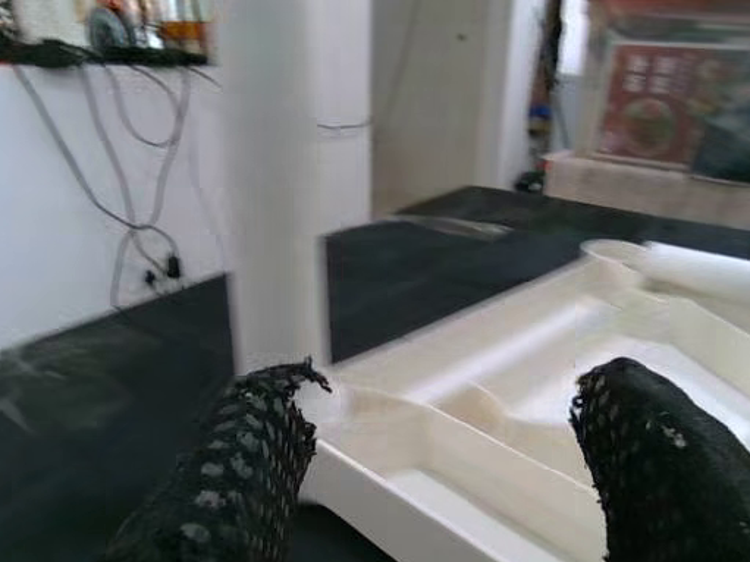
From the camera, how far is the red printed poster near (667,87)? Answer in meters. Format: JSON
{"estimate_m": 0.914}

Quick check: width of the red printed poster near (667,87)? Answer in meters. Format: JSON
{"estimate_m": 0.167}

